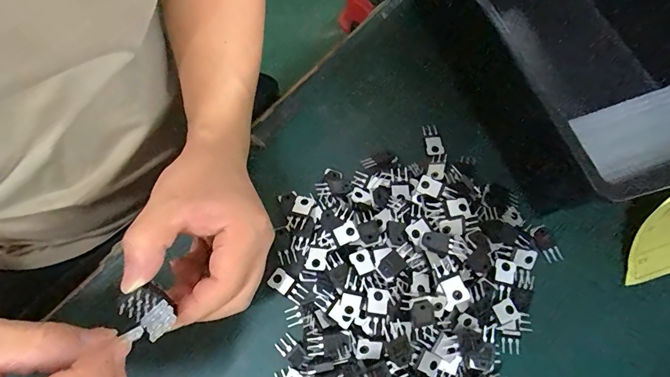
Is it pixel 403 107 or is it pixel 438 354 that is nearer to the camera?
pixel 438 354

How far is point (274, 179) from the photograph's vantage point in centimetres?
32.2

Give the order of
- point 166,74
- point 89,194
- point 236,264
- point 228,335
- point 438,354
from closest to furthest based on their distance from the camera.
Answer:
point 236,264 < point 438,354 < point 228,335 < point 89,194 < point 166,74

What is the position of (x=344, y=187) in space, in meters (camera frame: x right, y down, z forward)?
(0.008, -0.001, 0.311)

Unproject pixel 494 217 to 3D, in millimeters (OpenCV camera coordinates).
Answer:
(129, 23, 298)

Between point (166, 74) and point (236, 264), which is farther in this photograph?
point (166, 74)

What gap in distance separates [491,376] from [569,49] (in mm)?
354

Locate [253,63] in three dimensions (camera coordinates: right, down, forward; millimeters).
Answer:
(-69, -105, 310)

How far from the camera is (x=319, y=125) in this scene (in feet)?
1.14

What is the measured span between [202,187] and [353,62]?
0.22 metres

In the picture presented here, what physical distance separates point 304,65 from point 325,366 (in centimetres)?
142.1

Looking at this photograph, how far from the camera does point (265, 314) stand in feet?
0.93

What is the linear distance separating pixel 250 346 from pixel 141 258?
113 millimetres

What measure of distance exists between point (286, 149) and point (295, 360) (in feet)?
0.58

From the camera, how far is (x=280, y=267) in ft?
0.96

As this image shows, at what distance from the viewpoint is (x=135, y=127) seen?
320 mm

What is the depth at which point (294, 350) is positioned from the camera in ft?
0.90

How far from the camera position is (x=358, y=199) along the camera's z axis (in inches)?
11.86

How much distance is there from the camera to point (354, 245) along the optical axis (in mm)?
281

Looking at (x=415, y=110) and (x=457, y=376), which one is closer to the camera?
(x=457, y=376)

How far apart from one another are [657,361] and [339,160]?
30.0 centimetres

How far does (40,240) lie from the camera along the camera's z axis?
36.6 cm

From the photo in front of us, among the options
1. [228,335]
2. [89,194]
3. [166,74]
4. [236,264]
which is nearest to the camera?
[236,264]
